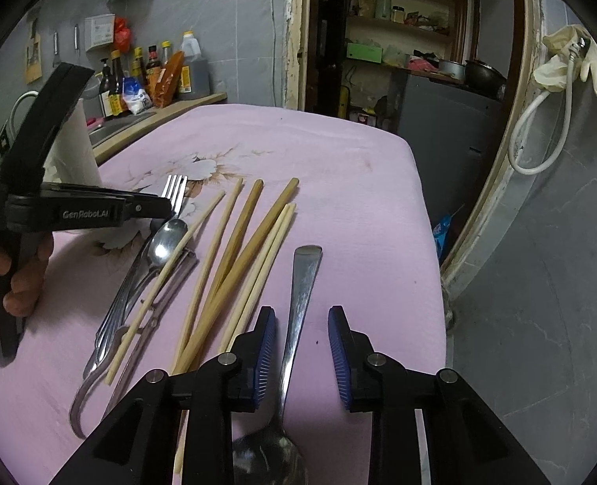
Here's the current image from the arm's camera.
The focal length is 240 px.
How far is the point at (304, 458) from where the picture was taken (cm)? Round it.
approximately 8 cm
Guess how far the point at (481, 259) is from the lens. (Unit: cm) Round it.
approximately 75 cm
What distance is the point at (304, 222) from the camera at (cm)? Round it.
approximately 19 cm
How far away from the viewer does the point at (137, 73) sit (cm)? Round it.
approximately 57 cm
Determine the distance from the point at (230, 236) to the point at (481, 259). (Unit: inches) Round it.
approximately 38 in
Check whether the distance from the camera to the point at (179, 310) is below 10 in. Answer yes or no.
yes
